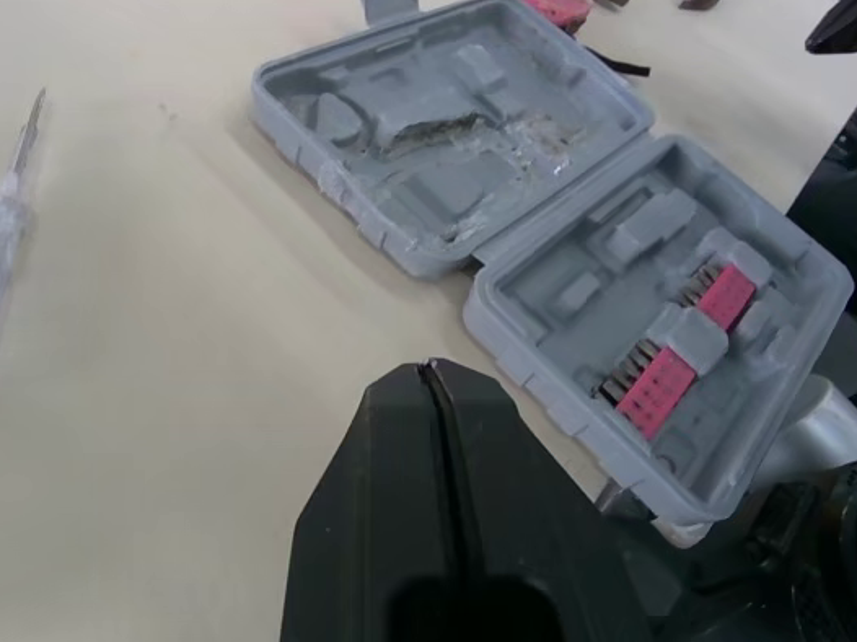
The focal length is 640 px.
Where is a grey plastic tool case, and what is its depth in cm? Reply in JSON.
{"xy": [460, 126], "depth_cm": 30.0}
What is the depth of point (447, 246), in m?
0.26
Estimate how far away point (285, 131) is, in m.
0.25
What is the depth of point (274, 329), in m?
0.22
